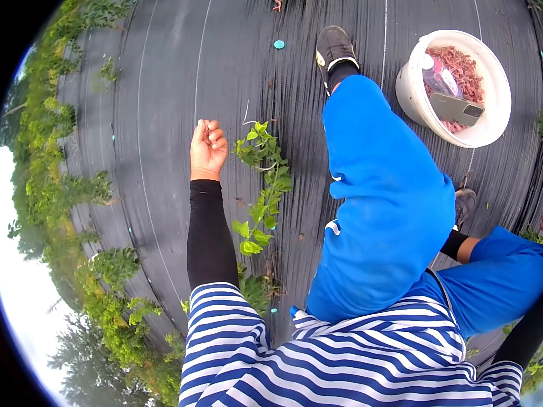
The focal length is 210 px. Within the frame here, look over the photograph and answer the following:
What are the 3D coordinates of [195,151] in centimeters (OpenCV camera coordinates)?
(-15.9, -10.5, 40.2)

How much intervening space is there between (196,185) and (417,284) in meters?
0.480

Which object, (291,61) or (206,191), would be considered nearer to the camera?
(206,191)

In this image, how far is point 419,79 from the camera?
0.811 feet

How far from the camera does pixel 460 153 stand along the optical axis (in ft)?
1.345

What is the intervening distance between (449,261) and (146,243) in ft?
5.050

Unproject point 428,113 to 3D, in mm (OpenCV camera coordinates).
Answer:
(276, -169, 271)

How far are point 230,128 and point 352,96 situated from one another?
0.469m

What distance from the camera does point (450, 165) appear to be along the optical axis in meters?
0.441

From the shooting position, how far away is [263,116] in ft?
1.894

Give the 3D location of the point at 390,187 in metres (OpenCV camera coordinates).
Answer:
(0.096, -0.014, 0.149)

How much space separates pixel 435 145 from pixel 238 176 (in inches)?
24.76

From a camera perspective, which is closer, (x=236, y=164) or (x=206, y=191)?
(x=206, y=191)

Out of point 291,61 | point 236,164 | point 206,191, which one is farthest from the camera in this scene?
point 236,164

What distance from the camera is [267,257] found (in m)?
0.804

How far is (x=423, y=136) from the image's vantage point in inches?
17.96

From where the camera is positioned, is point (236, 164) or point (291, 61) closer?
point (291, 61)

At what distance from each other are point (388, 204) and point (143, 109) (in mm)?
986

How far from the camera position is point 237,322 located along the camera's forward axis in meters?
0.251

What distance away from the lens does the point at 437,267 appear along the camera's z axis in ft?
1.881

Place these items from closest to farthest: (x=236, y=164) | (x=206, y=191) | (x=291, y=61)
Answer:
(x=206, y=191) < (x=291, y=61) < (x=236, y=164)

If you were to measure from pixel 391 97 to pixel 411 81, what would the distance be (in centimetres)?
20.8

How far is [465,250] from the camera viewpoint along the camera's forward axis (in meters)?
0.353
